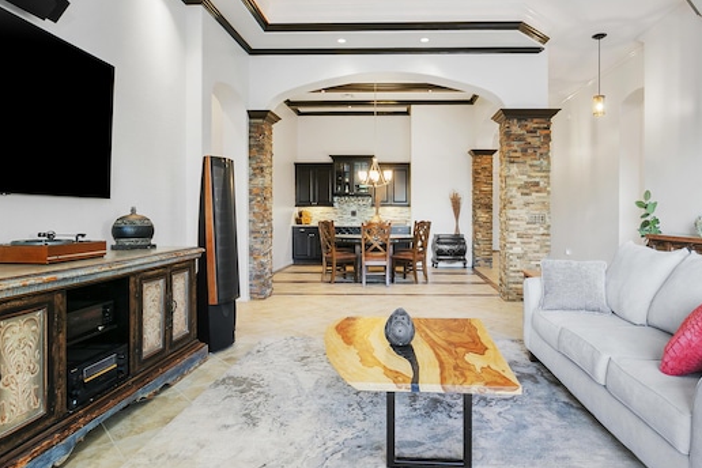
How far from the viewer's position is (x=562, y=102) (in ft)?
27.2

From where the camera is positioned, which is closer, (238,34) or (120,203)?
(120,203)

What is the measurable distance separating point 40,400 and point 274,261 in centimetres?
645

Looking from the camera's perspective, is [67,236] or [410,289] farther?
[410,289]

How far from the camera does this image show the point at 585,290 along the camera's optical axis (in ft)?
9.33

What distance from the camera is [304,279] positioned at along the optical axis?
7.55 metres

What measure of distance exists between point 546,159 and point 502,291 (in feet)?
6.03

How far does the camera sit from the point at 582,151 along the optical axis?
7.43m

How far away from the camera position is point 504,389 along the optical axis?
1580mm

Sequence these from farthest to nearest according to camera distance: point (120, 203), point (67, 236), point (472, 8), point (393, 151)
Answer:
1. point (393, 151)
2. point (472, 8)
3. point (120, 203)
4. point (67, 236)

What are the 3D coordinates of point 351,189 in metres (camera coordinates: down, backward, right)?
(-0.96, -9.65, 0.04)

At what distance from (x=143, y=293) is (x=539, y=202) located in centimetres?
484

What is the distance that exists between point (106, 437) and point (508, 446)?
195 centimetres

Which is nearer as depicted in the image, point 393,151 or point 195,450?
point 195,450

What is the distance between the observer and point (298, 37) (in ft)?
17.7

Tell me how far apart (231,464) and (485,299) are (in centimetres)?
430

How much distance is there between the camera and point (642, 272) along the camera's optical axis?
2590mm

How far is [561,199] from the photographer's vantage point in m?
8.38

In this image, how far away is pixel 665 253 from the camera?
259 centimetres

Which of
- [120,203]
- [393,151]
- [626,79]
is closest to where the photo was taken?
[120,203]

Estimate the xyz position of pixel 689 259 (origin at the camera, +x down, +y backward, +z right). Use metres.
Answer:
(0.15, -2.41, 1.96)

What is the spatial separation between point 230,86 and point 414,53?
2.33 meters

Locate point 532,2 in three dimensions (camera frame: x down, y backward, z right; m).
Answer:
(-2.56, -4.75, 2.01)
